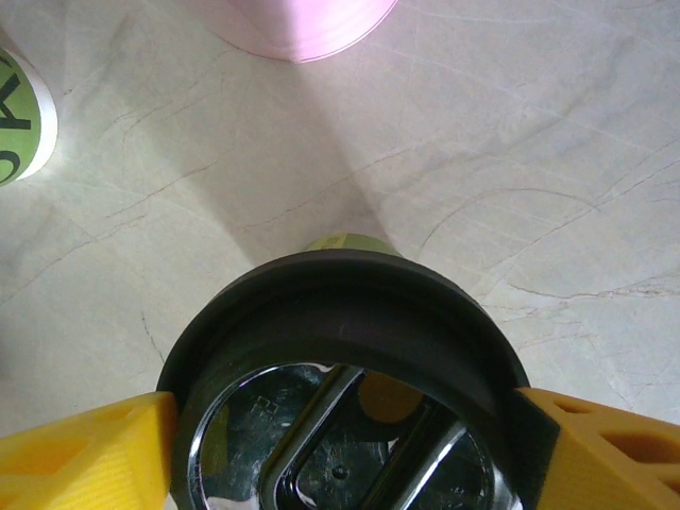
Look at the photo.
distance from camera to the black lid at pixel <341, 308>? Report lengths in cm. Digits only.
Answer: 7.7
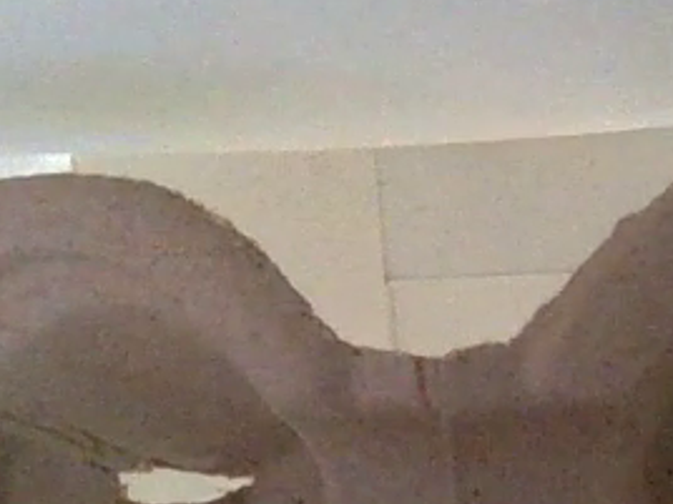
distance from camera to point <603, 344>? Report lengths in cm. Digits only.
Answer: 6.6
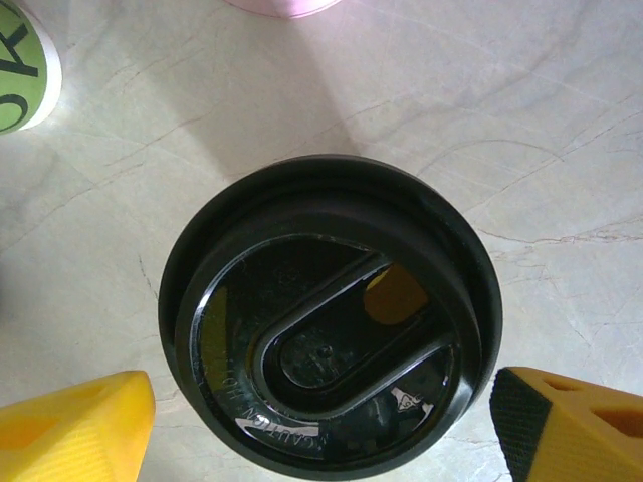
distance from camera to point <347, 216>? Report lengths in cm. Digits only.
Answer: 7.6
